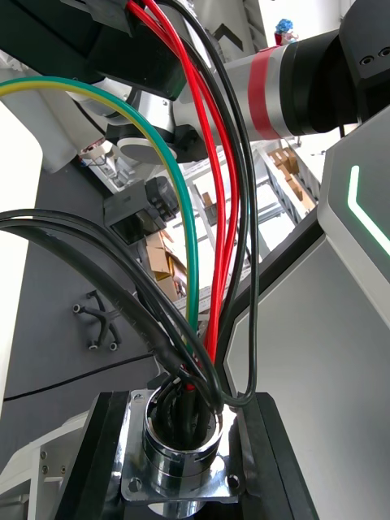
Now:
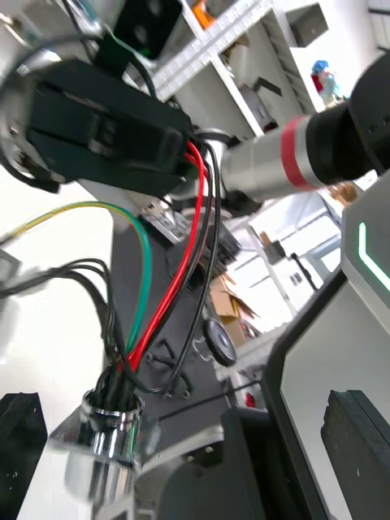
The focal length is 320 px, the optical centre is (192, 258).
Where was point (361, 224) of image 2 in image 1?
[355, 166]
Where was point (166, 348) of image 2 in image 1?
[96, 300]
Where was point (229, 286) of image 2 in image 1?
[166, 243]
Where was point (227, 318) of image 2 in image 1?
[162, 275]
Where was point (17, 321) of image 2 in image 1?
out of view
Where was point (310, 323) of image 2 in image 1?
[272, 284]
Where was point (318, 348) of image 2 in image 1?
[279, 314]
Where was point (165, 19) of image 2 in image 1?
out of view
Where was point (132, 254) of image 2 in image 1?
[65, 199]
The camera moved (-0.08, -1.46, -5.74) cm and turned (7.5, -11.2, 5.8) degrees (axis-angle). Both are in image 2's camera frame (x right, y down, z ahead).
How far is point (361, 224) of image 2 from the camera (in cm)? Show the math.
Same point in image 1: (355, 166)
Lens distortion: small
Without the rotation = (355, 166) rotated by (-7.5, 11.2, -5.8) degrees = (426, 181)
Disparity in x = 426 − 361 = 65 px
Pixels from centre = 426 − 192 = 234 px
Depth = (focal length × move right − pixels from centre × move ahead) ÷ disparity = (320 × (-0.08) − 234 × (-5.74)) ÷ 65 = (-25.6 − (-1343.16)) ÷ 65 = 1317.56 ÷ 65 = 20.3 cm
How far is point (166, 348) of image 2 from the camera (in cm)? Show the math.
Same point in image 1: (96, 300)
Lens distortion: small
Without the rotation = (96, 300) rotated by (-7.5, 11.2, -5.8) degrees = (166, 348)
Disparity in x = 166 − 166 = 0 px, too small to triangulate
Depth by eye ≈ 206.6 cm
